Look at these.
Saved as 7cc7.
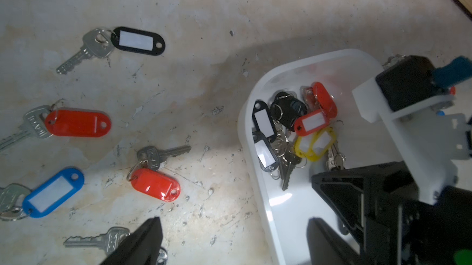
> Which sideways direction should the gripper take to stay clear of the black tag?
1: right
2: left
1
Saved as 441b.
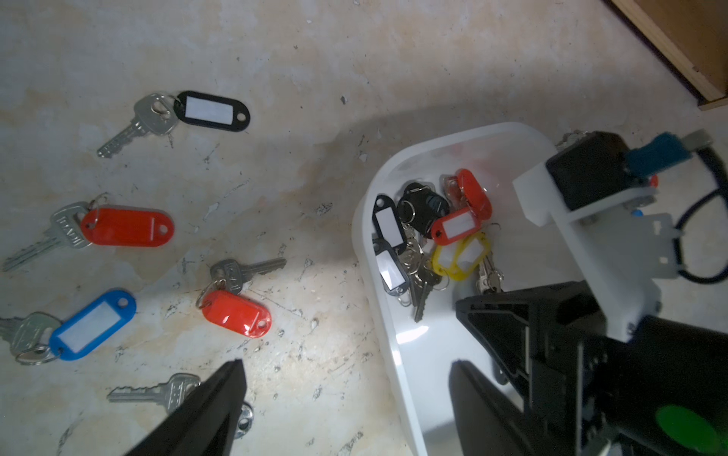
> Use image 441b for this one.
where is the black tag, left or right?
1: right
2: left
2
